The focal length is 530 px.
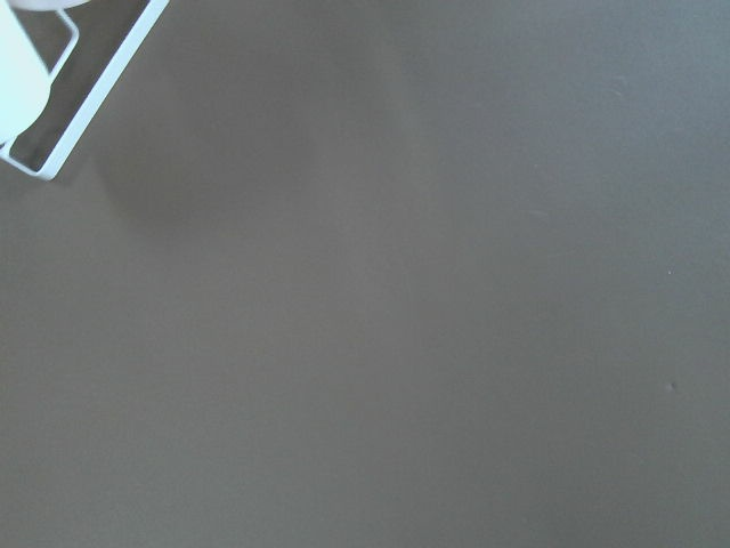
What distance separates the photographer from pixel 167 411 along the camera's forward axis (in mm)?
301

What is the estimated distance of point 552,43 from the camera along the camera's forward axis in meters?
0.302

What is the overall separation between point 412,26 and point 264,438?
9.76 inches

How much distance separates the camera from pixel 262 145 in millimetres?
302

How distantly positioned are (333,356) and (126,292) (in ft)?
0.406

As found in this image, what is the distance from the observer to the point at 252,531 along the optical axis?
299 millimetres

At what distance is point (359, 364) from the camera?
0.299 metres

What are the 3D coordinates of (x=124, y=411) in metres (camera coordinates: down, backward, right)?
(0.076, -0.301, -0.137)

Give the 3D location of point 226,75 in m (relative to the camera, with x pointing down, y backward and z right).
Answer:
(-0.115, -0.304, -0.080)

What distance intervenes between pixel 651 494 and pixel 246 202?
280 mm

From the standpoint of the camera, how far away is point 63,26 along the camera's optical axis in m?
0.306

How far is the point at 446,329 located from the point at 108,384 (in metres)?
0.194

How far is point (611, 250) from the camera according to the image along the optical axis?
0.298m

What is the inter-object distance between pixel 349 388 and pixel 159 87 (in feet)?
0.669

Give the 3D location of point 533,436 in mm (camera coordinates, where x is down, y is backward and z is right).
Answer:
(89, -296, 94)

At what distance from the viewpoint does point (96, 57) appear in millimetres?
305

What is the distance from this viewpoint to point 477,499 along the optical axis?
296 mm

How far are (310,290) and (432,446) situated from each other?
0.111 m
